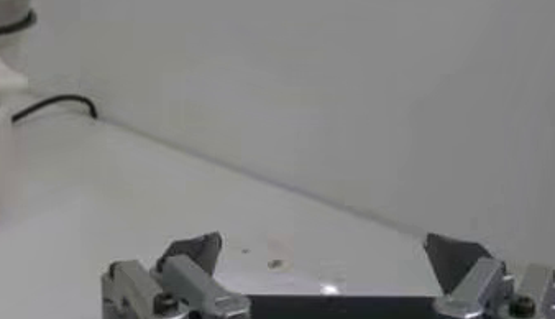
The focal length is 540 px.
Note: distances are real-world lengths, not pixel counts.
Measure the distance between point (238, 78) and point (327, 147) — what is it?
123 mm

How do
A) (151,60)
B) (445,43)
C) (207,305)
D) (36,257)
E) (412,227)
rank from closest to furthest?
1. (207,305)
2. (36,257)
3. (445,43)
4. (412,227)
5. (151,60)

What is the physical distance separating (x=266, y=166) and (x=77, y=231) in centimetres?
22.8

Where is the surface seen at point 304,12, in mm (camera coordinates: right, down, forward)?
(28, -151, 542)

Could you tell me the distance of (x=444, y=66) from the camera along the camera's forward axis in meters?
0.506

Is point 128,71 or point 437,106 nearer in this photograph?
point 437,106

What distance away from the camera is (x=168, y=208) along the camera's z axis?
49.9 cm

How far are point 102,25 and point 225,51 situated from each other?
0.535ft

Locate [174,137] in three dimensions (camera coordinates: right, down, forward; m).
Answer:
(-0.120, -0.027, 0.637)

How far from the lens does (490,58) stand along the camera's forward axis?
1.603 ft

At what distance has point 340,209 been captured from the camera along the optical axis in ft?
1.893

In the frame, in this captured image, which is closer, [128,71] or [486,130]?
[486,130]

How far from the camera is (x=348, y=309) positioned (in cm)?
16.4

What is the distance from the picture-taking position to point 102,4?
0.626 meters

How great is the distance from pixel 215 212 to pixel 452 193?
23.4 cm

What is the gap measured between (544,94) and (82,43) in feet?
1.694

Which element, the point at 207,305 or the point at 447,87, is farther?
the point at 447,87

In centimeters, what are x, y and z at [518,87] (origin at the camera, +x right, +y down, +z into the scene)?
(22.4, -6.7, 48.6)

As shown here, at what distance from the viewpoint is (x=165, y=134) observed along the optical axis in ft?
2.101

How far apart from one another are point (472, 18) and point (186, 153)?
0.344 m

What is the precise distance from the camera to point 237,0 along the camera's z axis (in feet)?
1.853

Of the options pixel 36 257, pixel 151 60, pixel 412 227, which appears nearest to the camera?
pixel 36 257

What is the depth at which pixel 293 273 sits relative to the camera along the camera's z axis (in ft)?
1.454
